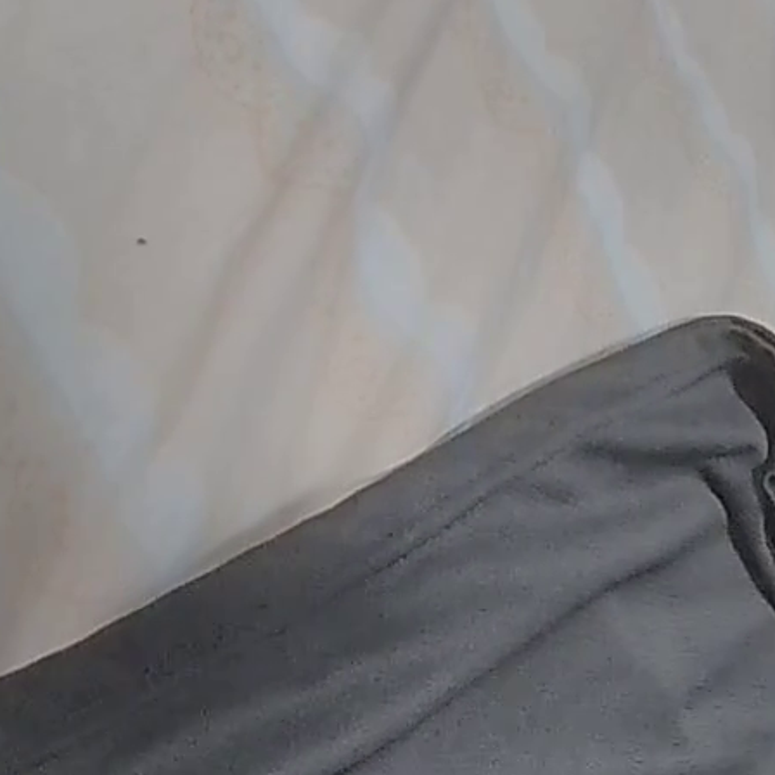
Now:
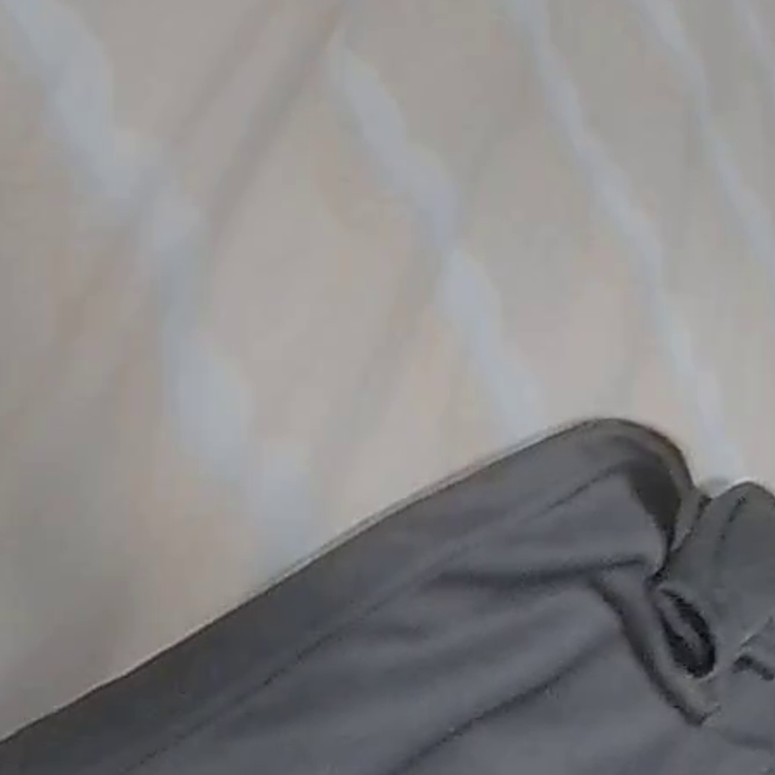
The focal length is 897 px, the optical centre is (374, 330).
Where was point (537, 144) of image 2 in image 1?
[650, 63]
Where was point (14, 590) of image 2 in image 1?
[221, 430]
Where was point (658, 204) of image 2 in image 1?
[750, 129]
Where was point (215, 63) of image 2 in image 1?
out of view
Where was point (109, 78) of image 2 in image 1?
out of view
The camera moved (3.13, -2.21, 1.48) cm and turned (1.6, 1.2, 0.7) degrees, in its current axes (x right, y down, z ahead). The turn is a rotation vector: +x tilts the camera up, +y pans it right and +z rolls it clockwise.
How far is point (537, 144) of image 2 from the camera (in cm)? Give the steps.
In image 1: (650, 63)
Lens distortion: too large to triangulate
Depth by eye ≈ 25.0 cm
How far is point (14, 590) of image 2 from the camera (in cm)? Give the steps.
In image 1: (221, 430)
Lens distortion: too large to triangulate
Depth by eye ≈ 14.6 cm
